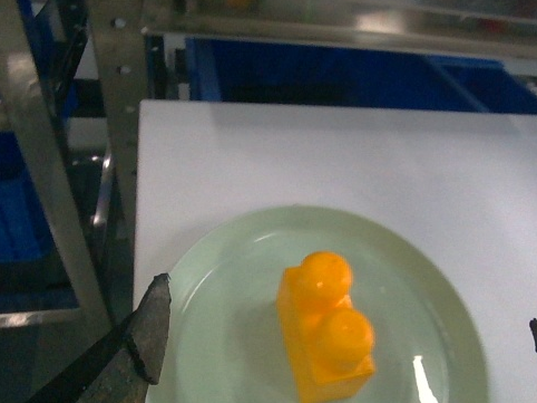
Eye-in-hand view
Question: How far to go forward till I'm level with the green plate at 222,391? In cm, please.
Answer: 7.7

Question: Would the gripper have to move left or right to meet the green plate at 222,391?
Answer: left

